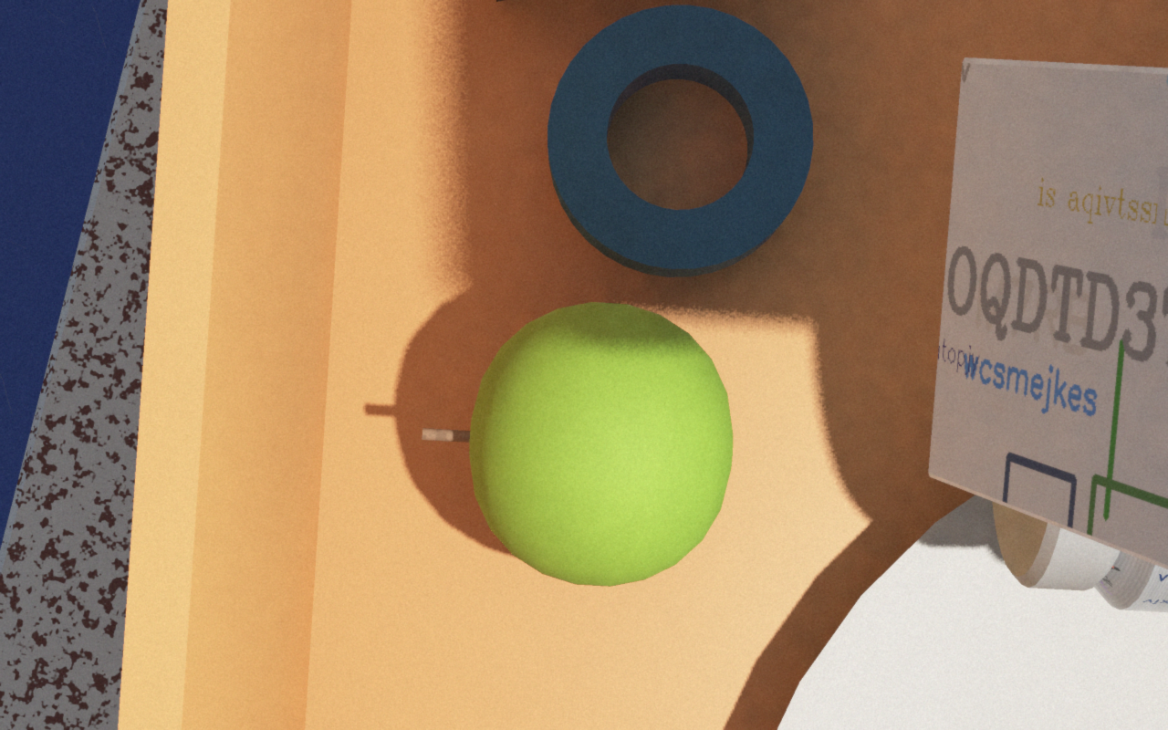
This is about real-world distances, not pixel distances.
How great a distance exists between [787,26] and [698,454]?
113 mm

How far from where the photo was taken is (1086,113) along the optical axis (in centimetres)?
31.3

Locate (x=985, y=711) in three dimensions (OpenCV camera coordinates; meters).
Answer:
(0.088, 0.076, 0.506)

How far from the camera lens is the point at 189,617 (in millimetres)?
350

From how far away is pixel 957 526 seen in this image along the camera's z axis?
0.496 metres

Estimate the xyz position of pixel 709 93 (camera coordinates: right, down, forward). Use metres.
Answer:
(0.028, -0.061, 0.523)

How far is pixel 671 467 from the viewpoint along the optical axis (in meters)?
0.463

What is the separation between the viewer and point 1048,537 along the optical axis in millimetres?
430

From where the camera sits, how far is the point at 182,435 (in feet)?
1.152

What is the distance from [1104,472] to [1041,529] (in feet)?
0.414

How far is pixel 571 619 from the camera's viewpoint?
0.516 meters

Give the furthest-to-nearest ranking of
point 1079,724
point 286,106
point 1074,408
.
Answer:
point 1079,724 → point 286,106 → point 1074,408

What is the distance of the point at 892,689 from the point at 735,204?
11.0cm

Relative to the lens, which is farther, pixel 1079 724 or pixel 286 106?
pixel 1079 724

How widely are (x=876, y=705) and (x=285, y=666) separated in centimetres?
12.7

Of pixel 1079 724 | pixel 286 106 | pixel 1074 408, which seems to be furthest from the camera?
pixel 1079 724

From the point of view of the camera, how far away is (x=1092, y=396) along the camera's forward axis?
1.022 ft

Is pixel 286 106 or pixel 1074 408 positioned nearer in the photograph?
pixel 1074 408

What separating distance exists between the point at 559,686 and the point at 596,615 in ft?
0.058

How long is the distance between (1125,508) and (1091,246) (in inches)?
1.41

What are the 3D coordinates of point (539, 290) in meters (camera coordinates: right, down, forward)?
(-0.010, -0.017, 0.520)

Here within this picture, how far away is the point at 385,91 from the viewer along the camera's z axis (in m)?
0.523
